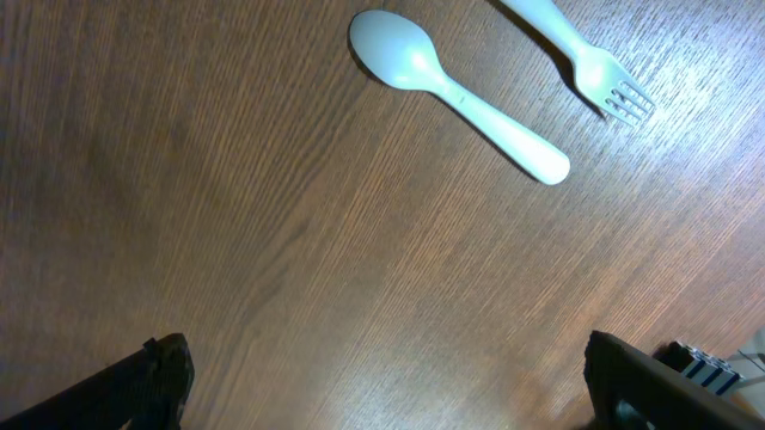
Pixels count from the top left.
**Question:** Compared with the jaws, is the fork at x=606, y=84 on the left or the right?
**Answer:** Right.

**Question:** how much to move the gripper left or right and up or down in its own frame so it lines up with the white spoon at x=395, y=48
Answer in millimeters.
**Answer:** Right by 8 mm, up by 66 mm.

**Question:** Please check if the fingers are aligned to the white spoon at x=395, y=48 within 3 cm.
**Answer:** Nope.

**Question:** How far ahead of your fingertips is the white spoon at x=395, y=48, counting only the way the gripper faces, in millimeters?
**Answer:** ~156 mm.

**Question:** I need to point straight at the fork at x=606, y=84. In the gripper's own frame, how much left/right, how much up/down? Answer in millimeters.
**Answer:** Right by 133 mm, up by 47 mm.

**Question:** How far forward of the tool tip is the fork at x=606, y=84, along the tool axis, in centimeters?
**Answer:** ~16.7 cm.

